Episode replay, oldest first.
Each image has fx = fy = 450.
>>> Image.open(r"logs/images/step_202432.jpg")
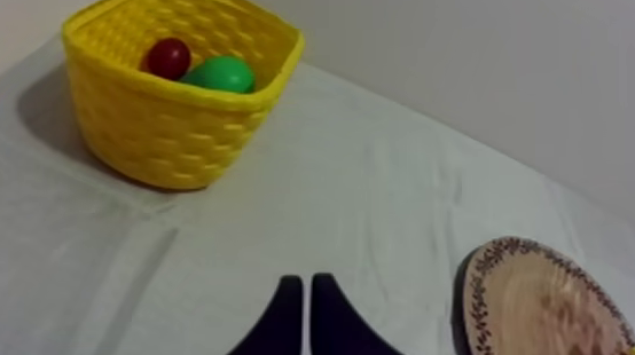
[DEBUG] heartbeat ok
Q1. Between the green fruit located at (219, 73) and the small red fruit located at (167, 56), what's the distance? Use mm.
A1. 73

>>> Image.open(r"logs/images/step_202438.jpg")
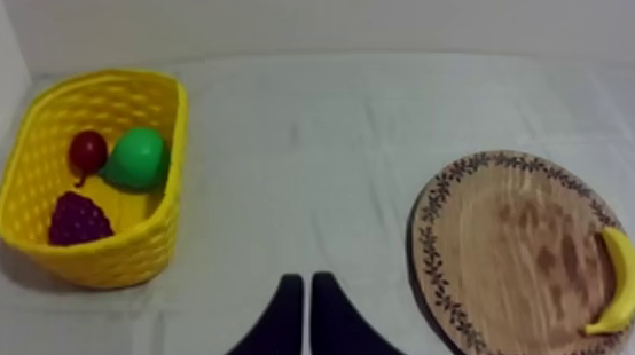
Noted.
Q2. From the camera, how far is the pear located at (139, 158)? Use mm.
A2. 431

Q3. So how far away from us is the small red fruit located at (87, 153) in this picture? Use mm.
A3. 451

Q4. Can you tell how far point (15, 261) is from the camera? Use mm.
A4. 413

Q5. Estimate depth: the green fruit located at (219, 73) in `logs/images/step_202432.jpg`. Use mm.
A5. 405

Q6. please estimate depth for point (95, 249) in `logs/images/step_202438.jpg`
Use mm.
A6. 317

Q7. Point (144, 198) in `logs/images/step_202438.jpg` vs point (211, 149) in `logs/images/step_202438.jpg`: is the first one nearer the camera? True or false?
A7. true

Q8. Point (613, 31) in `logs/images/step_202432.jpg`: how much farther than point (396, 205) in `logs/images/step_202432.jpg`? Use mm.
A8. 79

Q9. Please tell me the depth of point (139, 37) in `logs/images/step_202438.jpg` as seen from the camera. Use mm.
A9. 582

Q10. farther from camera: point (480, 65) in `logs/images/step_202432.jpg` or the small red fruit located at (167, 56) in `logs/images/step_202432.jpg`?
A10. point (480, 65) in `logs/images/step_202432.jpg`

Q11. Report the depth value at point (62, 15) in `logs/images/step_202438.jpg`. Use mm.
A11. 526

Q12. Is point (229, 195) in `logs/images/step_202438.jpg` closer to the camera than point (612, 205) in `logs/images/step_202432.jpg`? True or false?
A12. true

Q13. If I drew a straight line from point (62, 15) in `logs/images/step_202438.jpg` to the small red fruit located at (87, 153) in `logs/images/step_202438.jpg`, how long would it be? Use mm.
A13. 242

